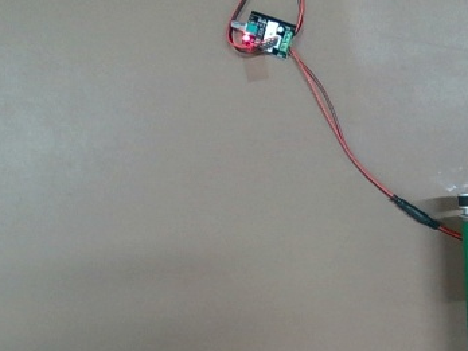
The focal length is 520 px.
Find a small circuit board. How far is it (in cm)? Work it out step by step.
Pixel: (268, 34)
Edge pixels: (243, 26), (290, 42)
Apparent size = sqrt((290 - 243)**2 + (42 - 26)**2) = 50 px
Physical size ~ 5.1 cm
Depth = focal length * physical size / apparent size = 520 * 5.1 / 50 = 53.0 cm
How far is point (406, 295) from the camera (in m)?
0.584
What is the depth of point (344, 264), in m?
0.582
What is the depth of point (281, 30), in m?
0.532
